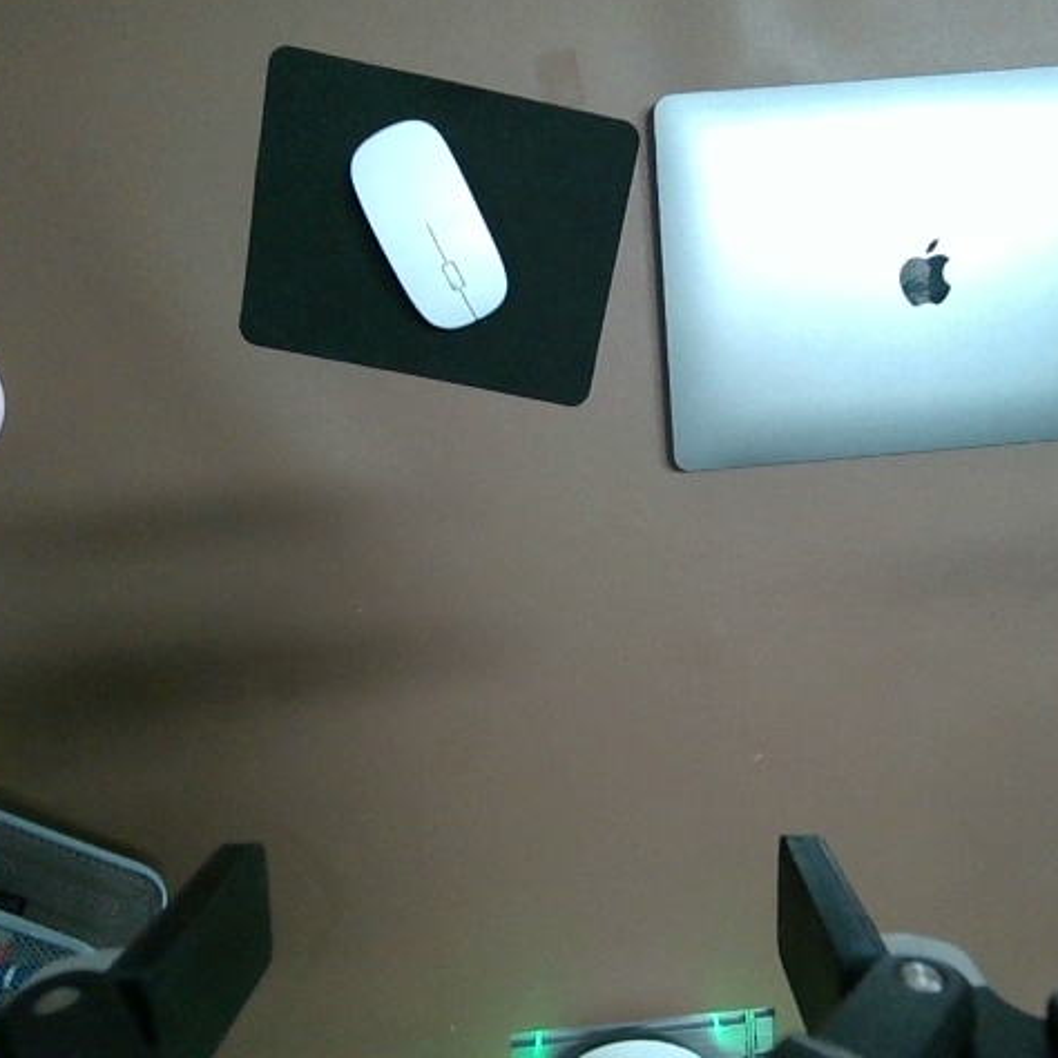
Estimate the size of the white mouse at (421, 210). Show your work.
Real size ≈ 11.0 cm
Edges: (381, 130), (476, 319)
Size in pixels = √((476 − 381)² + (319 − 130)²) = 212 px
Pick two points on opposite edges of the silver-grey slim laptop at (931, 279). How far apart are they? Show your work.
Real size ≈ 20.9 cm
Edges: (917, 78), (944, 448)
Size in pixels = √((944 − 917)² + (448 − 78)²) = 371 px
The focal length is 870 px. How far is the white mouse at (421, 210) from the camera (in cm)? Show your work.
Distance from the camera = focal length × real size / size in pixels = 870 × 11.0 / 212 = 45.1 cm
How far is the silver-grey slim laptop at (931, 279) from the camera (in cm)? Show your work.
Distance from the camera = focal length × real size / size in pixels = 870 × 20.9 / 371 = 49.0 cm
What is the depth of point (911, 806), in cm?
59.5
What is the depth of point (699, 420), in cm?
51.7
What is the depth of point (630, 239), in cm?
49.5
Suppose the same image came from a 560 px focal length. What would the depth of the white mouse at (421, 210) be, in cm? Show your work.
Distance from the camera = focal length × real size / size in pixels = 560 × 11.0 / 212 = 29.1 cm
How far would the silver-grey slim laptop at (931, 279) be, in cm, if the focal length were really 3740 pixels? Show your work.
Distance from the camera = focal length × real size / size in pixels = 3740 × 20.9 / 371 = 210.7 cm
